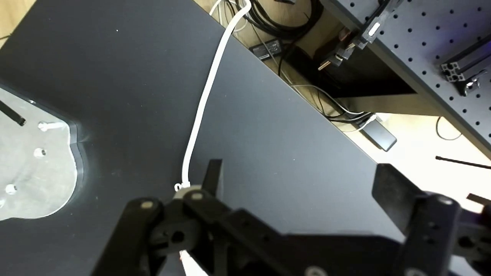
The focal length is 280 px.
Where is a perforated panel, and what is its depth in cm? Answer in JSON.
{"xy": [440, 34], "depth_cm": 49.0}
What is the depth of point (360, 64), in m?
0.842
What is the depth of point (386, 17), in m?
0.480
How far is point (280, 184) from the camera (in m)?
0.448
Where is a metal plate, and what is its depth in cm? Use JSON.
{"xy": [38, 165], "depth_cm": 41.1}
